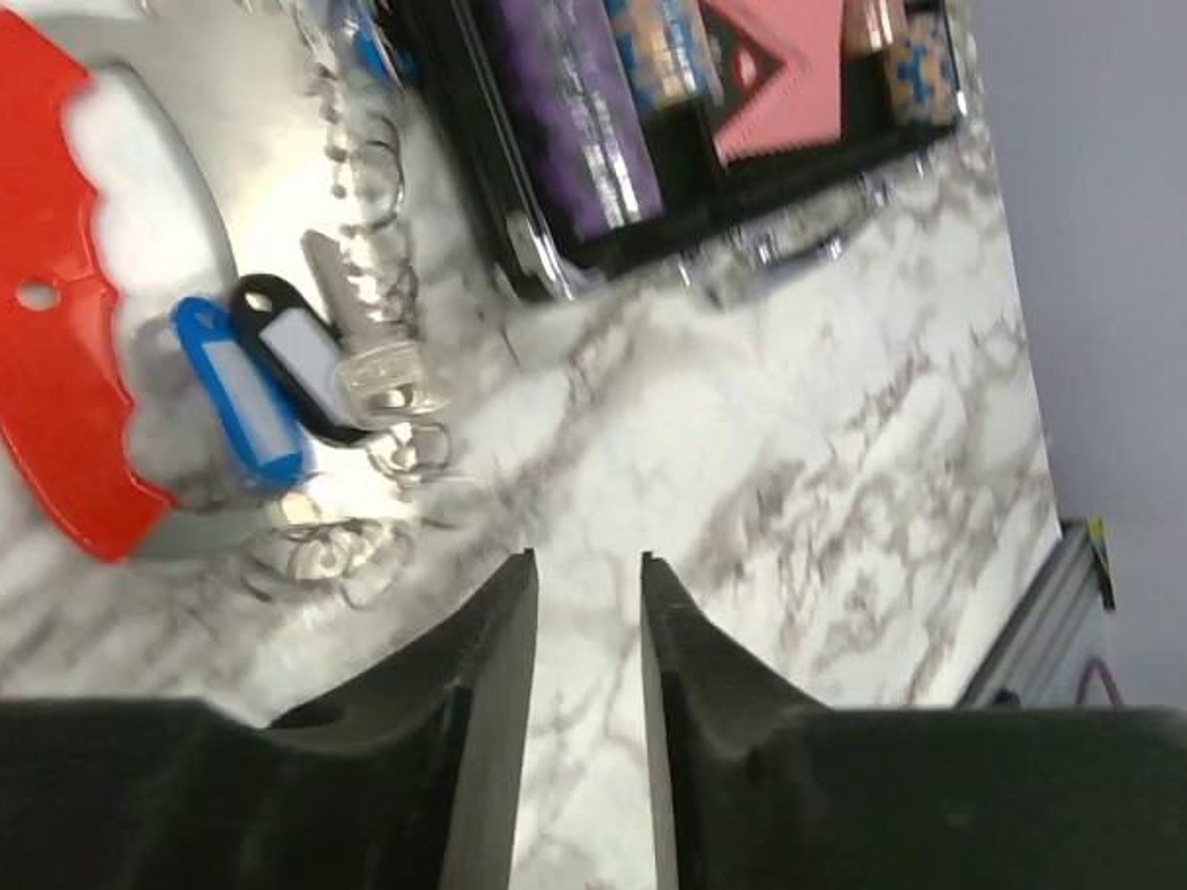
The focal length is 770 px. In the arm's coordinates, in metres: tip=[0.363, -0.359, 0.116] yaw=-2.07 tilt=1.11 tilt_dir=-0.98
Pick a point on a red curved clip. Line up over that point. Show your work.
Red curved clip: pixel (61, 405)
Spot straight below the gripper: (374, 556)
Gap right in the picture ≈ -0.075 m
Gap up in the picture ≈ 0.035 m
Picture right, in the arm's axes = (cos(yaw), sin(yaw)) = (cos(-2.07), sin(-2.07)) = (-0.479, -0.878)
Picture up, in the arm's axes = (-sin(yaw), cos(yaw)) = (0.878, -0.479)
Move = gap right × picture right + gap up × picture up = -0.075 × (-0.479, -0.878) + 0.035 × (0.878, -0.479) = (0.067, 0.049) m
Goal = tip + move = (0.363, -0.359) + (0.067, 0.049) = (0.430, -0.310) m
Length of the move = √(0.067² + 0.049²) = 0.083 m
Already lined up (within 0.02 m)? 0.083 ≥ 0.02, so no
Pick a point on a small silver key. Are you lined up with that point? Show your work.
Small silver key: pixel (384, 382)
Spot straight below the gripper: (374, 556)
Gap right in the picture ≈ -0.001 m
Gap up in the picture ≈ 0.050 m
Picture right, in the arm's axes = (cos(yaw), sin(yaw)) = (cos(-2.07), sin(-2.07)) = (-0.479, -0.878)
Picture up, in the arm's axes = (-sin(yaw), cos(yaw)) = (0.878, -0.479)
Move = gap right × picture right + gap up × picture up = -0.001 × (-0.479, -0.878) + 0.050 × (0.878, -0.479) = (0.044, -0.023) m
Goal = tip + move = (0.363, -0.359) + (0.044, -0.023) = (0.407, -0.382) m
Length of the move = √(0.044² + (-0.023)²) = 0.050 m
Lined up (within 0.02 m)? 0.050 ≥ 0.02, so no
